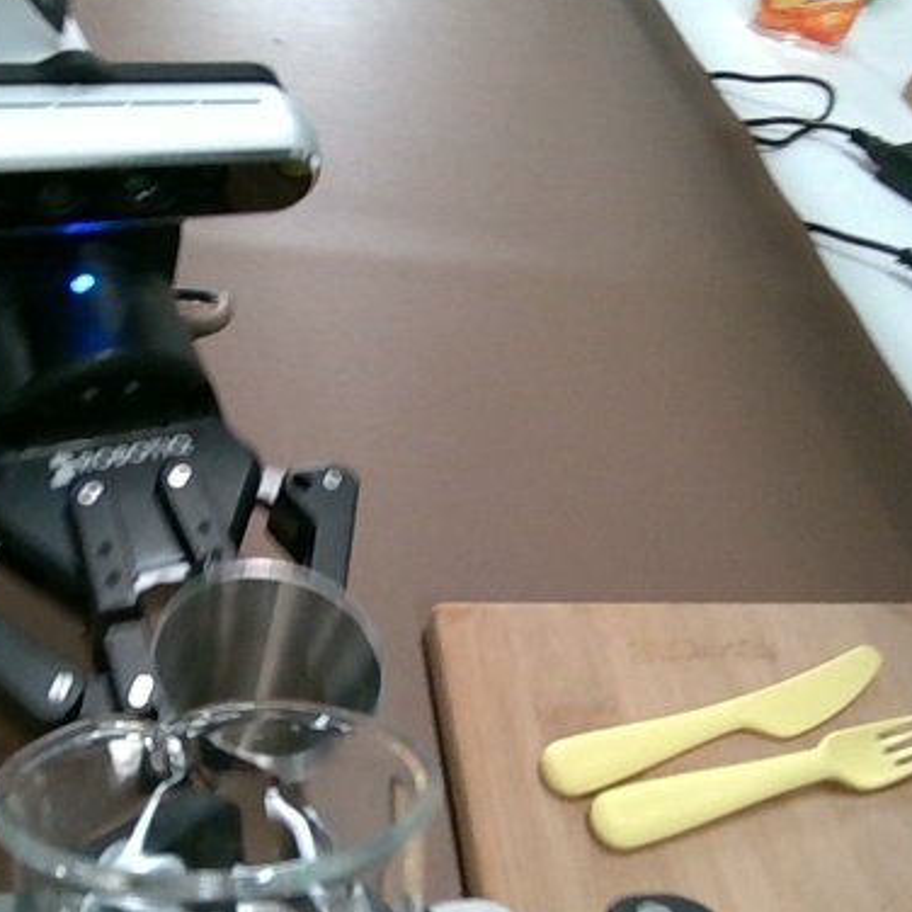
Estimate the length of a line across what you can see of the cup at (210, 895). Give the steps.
Actual size: about 5.0 cm
Edges: (18, 895), (420, 895)
Size in the image = 420 - 18 = 402 px
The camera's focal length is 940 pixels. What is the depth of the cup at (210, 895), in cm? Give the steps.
Depth = focal length * actual size / size in the image = 940 * 5.0 / 402 = 11.7 cm
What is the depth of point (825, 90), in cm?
85.9
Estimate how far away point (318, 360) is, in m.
0.536
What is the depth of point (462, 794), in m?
0.359
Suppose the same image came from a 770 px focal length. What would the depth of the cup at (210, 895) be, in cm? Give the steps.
Depth = focal length * actual size / size in the image = 770 * 5.0 / 402 = 9.6 cm
